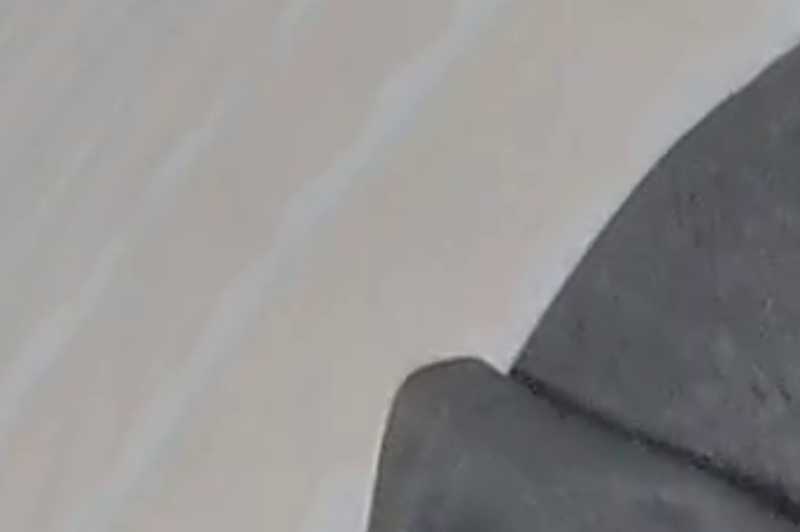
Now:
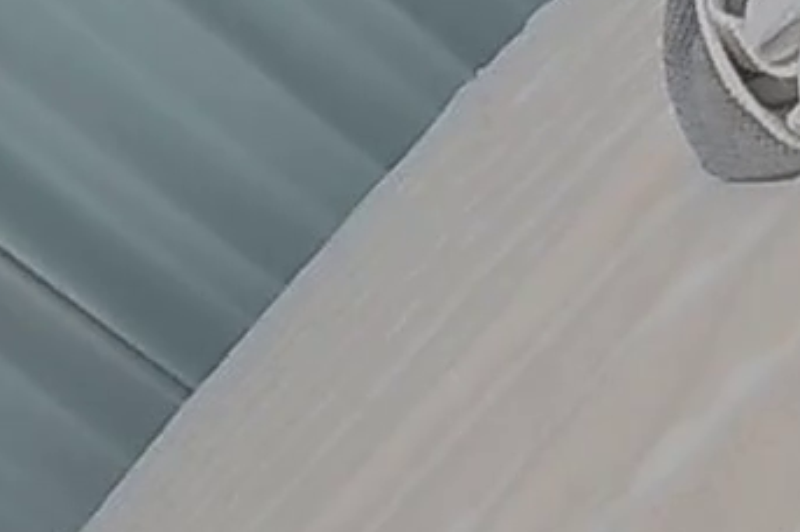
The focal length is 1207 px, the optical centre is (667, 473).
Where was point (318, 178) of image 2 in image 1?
out of view
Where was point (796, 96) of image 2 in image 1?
out of view
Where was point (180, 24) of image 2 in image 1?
out of view
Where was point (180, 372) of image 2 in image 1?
out of view
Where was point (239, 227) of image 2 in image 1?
out of view
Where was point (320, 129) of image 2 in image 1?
out of view
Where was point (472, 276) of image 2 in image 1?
out of view
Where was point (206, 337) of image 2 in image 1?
out of view
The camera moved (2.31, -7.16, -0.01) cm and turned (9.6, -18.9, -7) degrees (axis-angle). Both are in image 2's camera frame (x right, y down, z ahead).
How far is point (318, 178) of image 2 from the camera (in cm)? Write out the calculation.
Match in image 1: out of view, so can't triangulate
Depth ≈ 153.3 cm
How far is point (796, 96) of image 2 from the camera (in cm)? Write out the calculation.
Match in image 1: out of view, so can't triangulate
Depth ≈ 34.5 cm
